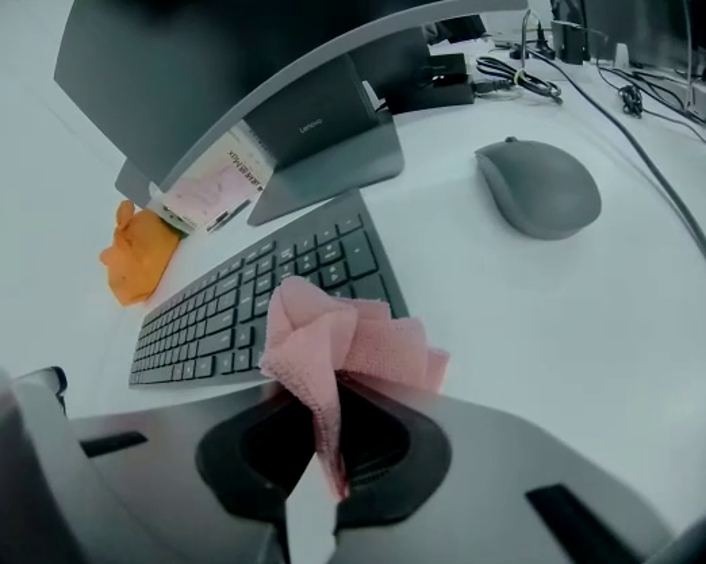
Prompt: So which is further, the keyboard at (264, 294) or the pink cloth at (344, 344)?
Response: the keyboard

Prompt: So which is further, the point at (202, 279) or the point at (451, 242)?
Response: the point at (202, 279)

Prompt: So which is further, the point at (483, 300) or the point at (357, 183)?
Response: the point at (357, 183)

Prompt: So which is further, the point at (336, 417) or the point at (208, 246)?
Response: the point at (208, 246)

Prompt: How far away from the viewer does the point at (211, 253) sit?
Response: about 28.3cm

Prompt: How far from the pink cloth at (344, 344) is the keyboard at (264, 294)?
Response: about 8.3cm

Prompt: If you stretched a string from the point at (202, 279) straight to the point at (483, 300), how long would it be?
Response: about 27.0cm

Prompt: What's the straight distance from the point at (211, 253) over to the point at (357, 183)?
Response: about 25.5cm

